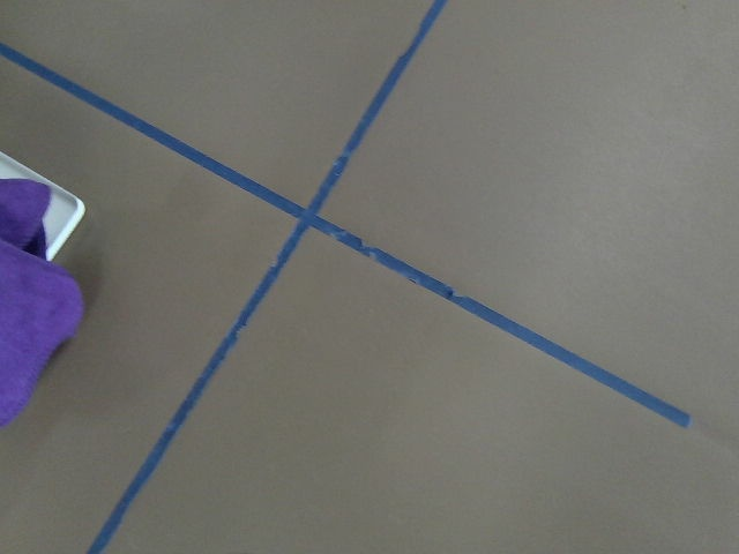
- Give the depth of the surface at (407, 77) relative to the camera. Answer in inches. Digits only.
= 17.7
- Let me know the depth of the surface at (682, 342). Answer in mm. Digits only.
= 398
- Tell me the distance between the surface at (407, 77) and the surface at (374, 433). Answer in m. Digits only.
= 0.290
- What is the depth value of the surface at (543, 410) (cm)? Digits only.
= 38.9
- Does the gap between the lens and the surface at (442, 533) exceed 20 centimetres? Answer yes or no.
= Yes
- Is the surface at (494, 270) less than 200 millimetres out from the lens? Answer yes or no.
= No
